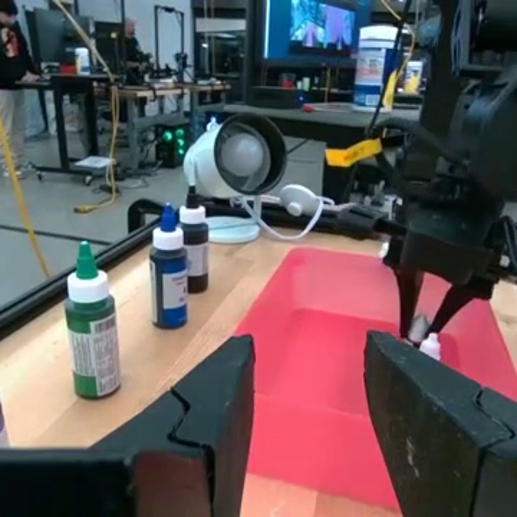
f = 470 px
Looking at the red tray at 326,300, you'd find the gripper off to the left in this shot.
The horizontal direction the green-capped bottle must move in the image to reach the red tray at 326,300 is right.
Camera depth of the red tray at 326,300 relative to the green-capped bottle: farther.
